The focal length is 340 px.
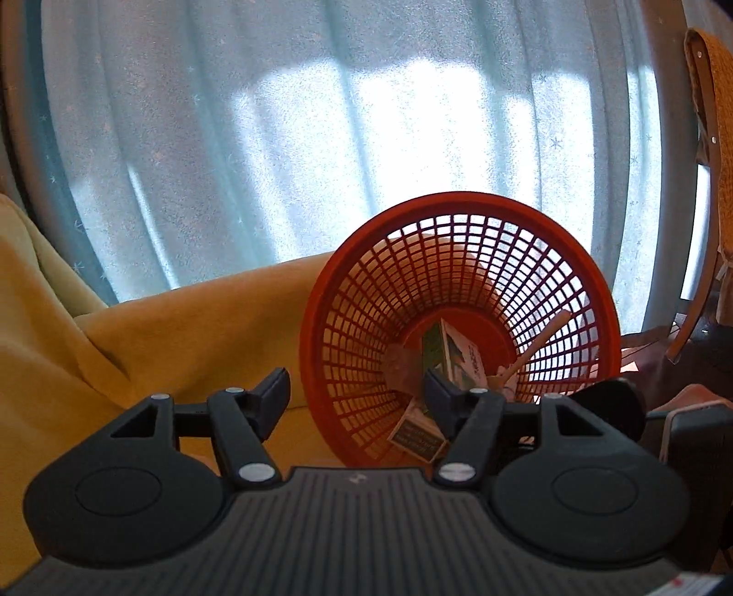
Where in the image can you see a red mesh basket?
(458, 321)

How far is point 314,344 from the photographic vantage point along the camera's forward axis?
218mm

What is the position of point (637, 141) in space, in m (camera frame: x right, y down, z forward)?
(0.575, -0.314, 0.482)

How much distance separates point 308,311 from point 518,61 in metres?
0.430

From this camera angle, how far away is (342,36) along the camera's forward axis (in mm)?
383

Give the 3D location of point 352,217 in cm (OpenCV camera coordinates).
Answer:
(-1.1, -12.1, 54.4)

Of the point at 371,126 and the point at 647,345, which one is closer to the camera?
the point at 371,126

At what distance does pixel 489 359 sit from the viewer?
0.352 meters

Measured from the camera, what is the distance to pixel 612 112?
0.406 metres

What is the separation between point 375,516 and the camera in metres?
0.050

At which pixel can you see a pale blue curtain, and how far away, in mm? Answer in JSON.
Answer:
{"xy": [321, 138], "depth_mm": 470}

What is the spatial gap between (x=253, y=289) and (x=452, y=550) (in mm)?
345

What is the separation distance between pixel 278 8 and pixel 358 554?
0.553m

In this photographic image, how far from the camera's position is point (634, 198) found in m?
0.554

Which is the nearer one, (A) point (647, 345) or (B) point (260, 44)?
(B) point (260, 44)

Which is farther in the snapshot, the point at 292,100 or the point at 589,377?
the point at 292,100

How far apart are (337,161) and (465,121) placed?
7.88 inches

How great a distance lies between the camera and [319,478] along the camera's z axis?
6.0 cm

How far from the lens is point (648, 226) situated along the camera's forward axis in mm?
591
